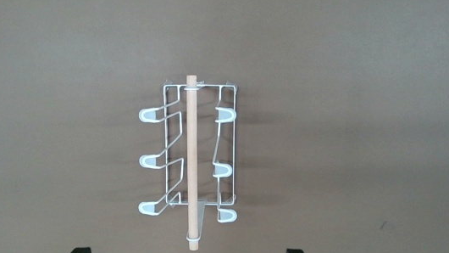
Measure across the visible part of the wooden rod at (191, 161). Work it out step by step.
Actual size ≈ 24.9 cm
Opposite edges: (191, 75), (192, 250)
Size in the image = sqrt((192 - 191)^2 + (250 - 75)^2) = 175 px
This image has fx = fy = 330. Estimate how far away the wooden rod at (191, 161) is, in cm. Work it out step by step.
Depth = focal length * actual size / size in the image = 330 * 24.9 / 175 = 47.0 cm
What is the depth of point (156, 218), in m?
0.66
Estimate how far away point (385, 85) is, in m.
0.59
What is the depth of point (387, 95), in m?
0.60
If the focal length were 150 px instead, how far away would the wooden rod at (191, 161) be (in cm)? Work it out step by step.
Depth = focal length * actual size / size in the image = 150 * 24.9 / 175 = 21.3 cm
